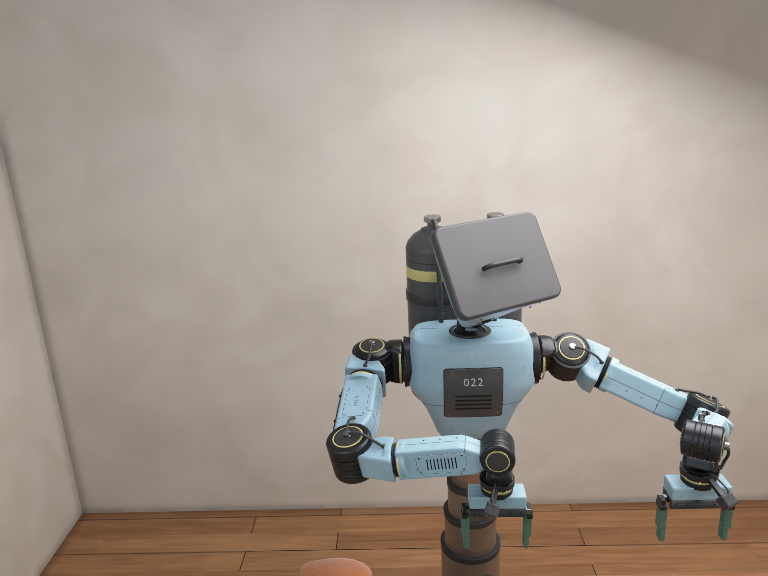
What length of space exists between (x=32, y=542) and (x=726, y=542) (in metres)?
2.732

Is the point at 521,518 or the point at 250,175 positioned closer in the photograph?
the point at 250,175

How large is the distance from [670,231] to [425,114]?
1028mm

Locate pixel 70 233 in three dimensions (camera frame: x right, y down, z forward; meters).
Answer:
(-1.217, -0.212, 2.697)

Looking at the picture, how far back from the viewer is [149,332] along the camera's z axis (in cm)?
282.4

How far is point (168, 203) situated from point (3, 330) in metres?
0.760

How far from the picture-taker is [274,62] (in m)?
2.470

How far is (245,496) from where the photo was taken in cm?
306.8

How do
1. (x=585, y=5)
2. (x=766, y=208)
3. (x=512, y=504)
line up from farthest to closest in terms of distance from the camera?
(x=766, y=208), (x=585, y=5), (x=512, y=504)

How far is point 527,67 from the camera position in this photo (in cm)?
245.1

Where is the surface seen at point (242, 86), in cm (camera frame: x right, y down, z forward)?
(-50.9, -72.5, 250.0)

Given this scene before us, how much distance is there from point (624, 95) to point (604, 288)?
72.6cm

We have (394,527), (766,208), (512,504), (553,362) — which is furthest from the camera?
(394,527)

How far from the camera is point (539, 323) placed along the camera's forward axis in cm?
276.3

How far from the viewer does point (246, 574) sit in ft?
8.880

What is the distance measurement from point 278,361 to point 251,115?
0.984 m

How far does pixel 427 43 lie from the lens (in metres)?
2.434

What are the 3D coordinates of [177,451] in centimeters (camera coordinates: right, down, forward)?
(-89.3, 70.7, 300.3)

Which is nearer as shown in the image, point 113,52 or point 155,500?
point 113,52

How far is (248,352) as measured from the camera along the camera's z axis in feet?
9.320

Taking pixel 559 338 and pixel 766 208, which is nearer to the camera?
pixel 559 338

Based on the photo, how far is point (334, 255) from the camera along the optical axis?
2.696m

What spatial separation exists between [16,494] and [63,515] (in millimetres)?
390
